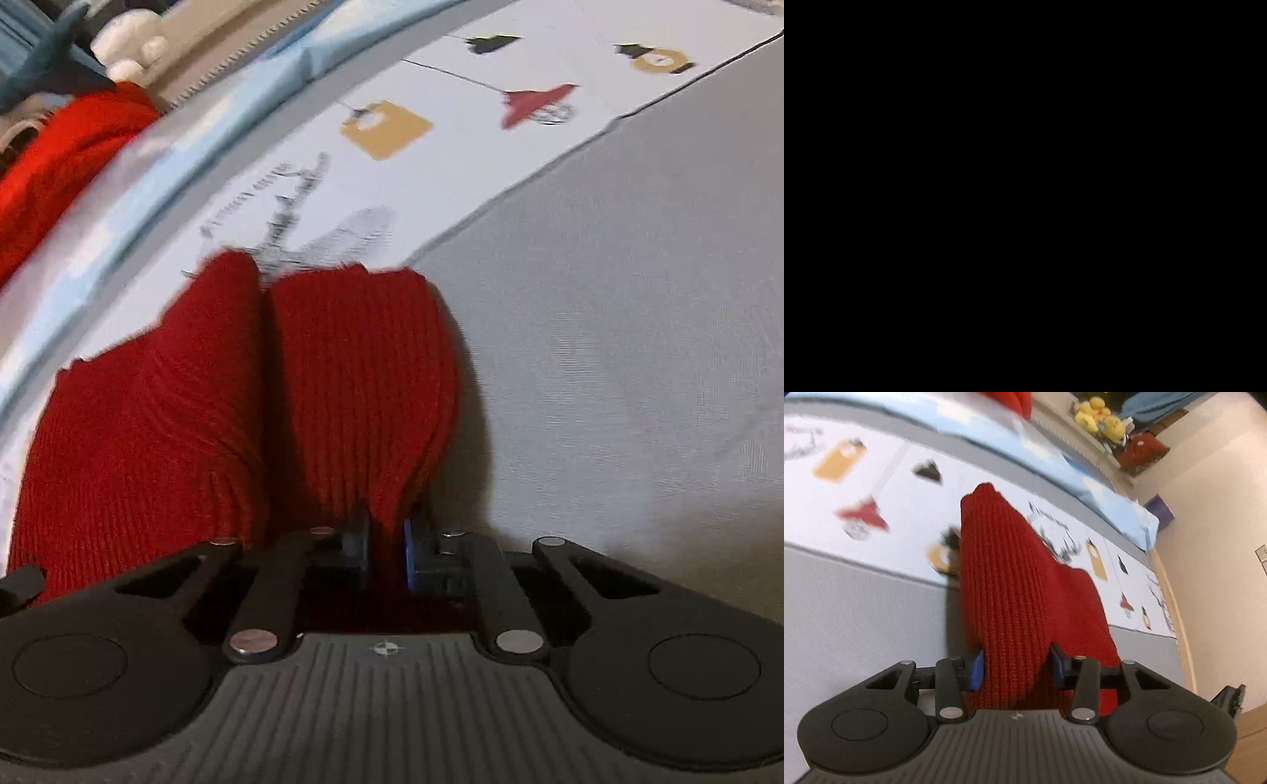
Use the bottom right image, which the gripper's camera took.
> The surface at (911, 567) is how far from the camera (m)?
Measured from the camera, the surface at (911, 567) is 0.257 meters away.
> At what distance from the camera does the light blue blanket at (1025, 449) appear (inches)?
The z-distance from the camera to the light blue blanket at (1025, 449) is 24.2 inches.
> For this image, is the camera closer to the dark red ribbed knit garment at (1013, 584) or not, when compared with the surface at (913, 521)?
yes
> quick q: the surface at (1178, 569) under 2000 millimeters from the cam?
yes
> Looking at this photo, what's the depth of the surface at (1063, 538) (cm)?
The camera is separated from the surface at (1063, 538) by 51.9 centimeters.
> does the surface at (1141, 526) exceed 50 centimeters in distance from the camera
yes
